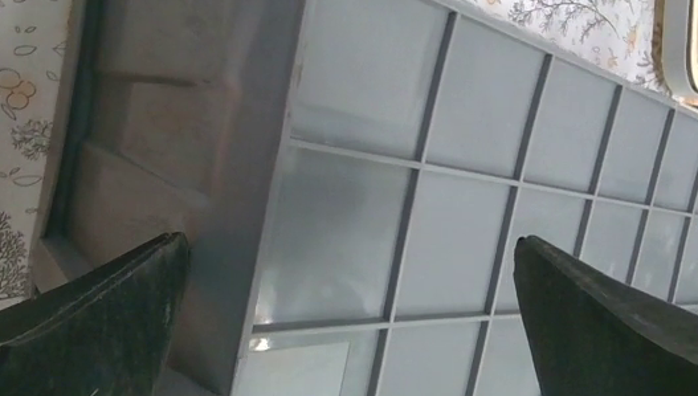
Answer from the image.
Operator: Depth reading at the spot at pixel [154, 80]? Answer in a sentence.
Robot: The spot at pixel [154, 80] sits about 20.2 cm away.
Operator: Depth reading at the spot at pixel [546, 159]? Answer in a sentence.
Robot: The spot at pixel [546, 159] sits about 21.7 cm away.
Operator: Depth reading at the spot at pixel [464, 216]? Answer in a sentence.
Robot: The spot at pixel [464, 216] sits about 19.6 cm away.
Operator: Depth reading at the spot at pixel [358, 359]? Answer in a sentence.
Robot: The spot at pixel [358, 359] sits about 18.0 cm away.
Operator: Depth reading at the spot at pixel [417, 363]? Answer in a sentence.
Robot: The spot at pixel [417, 363] sits about 19.8 cm away.
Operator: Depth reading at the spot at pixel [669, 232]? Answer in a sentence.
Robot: The spot at pixel [669, 232] sits about 28.8 cm away.
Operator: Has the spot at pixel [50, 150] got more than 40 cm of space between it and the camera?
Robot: Nope
